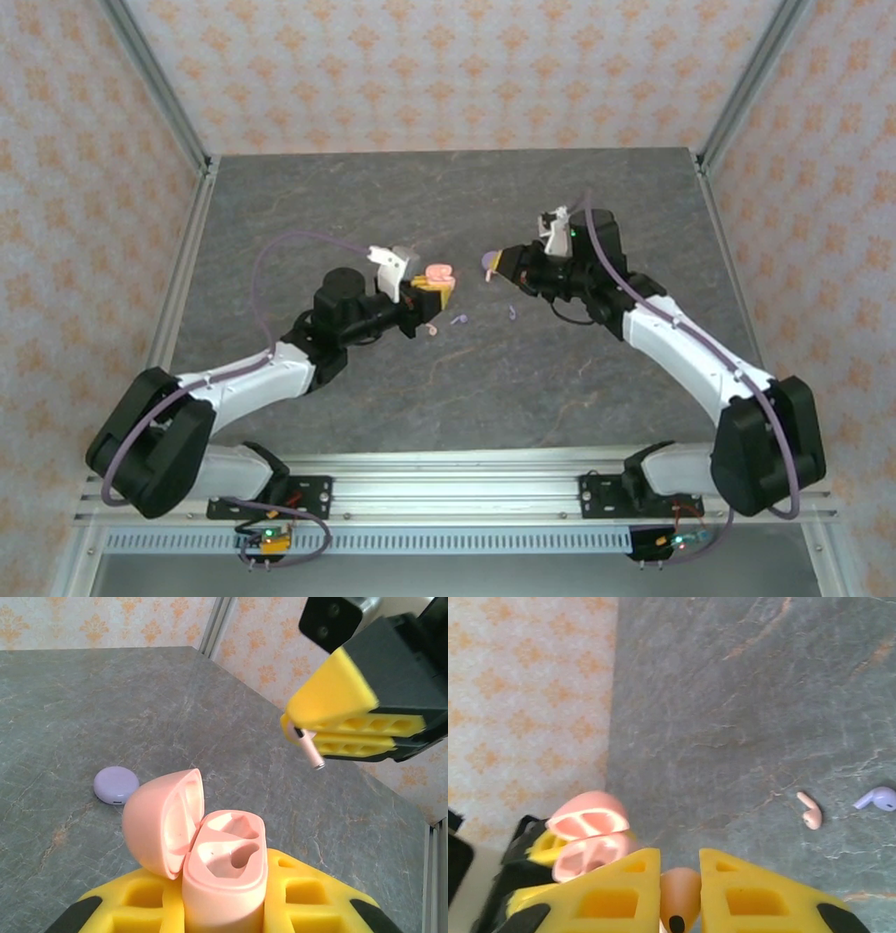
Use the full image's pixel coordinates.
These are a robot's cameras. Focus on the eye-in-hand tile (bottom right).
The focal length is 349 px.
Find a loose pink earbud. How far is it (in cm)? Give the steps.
Position in the image: (814, 818)
Opposite edges: (807, 795), (815, 829)
Size in pixels = √((815 − 807)² + (829 − 795)²) = 35 px
True size ≈ 2.8 cm
Depth = focal length × true size / size in pixels = 349 × 2.8 / 35 = 27.9 cm
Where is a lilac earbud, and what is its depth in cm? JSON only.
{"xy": [879, 798], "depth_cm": 23.4}
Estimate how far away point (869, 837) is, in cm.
24.8
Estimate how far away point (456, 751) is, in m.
0.636
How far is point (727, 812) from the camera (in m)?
0.381
